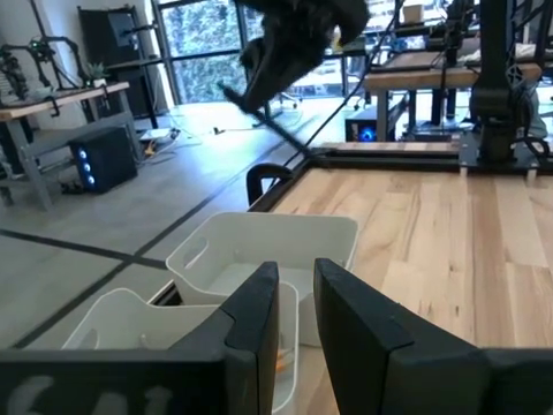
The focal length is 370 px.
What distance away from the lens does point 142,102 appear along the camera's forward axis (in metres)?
5.165

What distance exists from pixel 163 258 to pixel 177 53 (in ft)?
13.087

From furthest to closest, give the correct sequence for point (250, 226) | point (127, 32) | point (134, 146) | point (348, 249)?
point (127, 32)
point (134, 146)
point (250, 226)
point (348, 249)

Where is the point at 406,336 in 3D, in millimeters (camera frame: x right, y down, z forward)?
(22, 22, 63)

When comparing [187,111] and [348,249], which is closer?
[348,249]

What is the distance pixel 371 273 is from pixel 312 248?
81 mm

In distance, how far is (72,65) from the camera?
355.0 centimetres

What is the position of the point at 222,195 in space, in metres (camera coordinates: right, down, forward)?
(-0.441, -0.098, 3.044)

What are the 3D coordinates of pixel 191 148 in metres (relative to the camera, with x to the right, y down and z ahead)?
(-1.014, -0.707, 4.425)

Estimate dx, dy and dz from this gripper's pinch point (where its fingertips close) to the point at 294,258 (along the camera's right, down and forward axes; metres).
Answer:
(0.019, 0.049, 0.398)

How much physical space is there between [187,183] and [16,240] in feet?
4.603

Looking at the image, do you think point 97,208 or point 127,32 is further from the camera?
point 127,32

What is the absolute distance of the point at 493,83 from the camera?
0.642 m

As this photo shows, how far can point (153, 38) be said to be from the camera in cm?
486.6

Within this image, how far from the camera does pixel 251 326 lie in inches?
2.60

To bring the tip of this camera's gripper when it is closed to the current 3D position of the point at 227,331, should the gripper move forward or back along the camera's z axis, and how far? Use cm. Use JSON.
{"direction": "back", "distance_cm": 4.6}

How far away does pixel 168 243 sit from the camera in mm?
2393

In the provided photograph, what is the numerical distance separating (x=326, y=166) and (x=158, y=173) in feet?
10.467

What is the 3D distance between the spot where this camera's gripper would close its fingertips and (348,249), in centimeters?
35.1

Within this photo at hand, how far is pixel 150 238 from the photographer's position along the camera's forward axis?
2487 mm

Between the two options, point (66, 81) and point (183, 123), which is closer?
point (66, 81)

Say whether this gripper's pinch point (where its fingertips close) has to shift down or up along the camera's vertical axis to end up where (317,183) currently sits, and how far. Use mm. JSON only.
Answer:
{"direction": "up", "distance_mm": 69}

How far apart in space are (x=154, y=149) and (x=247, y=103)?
4.469m

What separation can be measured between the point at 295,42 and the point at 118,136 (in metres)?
3.507

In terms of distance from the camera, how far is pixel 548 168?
0.691 m

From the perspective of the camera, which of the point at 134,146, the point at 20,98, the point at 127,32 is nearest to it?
the point at 20,98

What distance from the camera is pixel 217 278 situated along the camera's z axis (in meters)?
0.493
